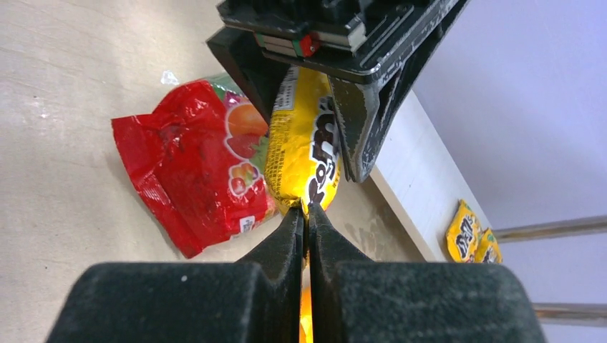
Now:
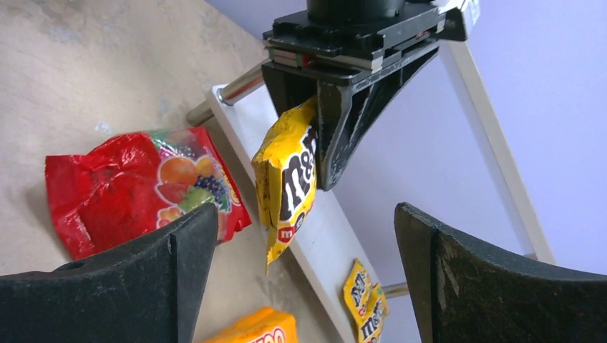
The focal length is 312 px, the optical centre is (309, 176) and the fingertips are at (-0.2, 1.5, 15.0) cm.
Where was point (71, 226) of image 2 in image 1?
[151, 188]
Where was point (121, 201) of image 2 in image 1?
[192, 159]
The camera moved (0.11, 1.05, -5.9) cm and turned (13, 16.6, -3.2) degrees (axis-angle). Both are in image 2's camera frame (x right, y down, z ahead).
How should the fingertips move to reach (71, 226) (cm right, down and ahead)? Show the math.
Same point in image 1: (151, 188)
Lens distortion: small
Corrected for the turn = (151, 188) rotated by (-13, -16.6, 3.2) degrees = (1, 258)
Parallax in x = 1 − 71 = -70 px
Pixels from centre = 1 − 309 = -308 px
Depth = (focal length × move right − pixels from centre × move ahead) ÷ parallax = (312 × 0.11 − (-308) × (-5.9)) ÷ (-70) = (34.32 − 1817.2) ÷ (-70) = -1782.88 ÷ (-70) = 25.5 cm
Right of the camera ≈ -19.7 cm
Down from the camera ≈ 4.1 cm
Offset = (right, down, depth) − fingertips = (-19.7, 4.1, 25.5) − (-0.2, 1.5, 15.0) = (-19.5, 2.6, 10.5) cm
Between the fingers? no
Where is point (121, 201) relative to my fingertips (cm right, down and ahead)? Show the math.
Same point in image 1: (192, 159)
Lens distortion: small
Corrected for the turn = (192, 159) rotated by (-13, -16.6, 3.2) degrees = (69, 223)
Parallax in x = 69 − 121 = -52 px
Pixels from centre = 69 − 309 = -240 px
Depth = (focal length × move right − pixels from centre × move ahead) ÷ parallax = (312 × 0.11 − (-240) × (-5.9)) ÷ (-52) = (34.32 − 1416) ÷ (-52) = -1381.68 ÷ (-52) = 26.6 cm
Right of the camera ≈ -16.2 cm
Down from the camera ≈ 2.1 cm
Offset = (right, down, depth) − fingertips = (-16.2, 2.1, 26.6) − (-0.2, 1.5, 15.0) = (-16.0, 0.6, 11.6) cm
Between the fingers? no
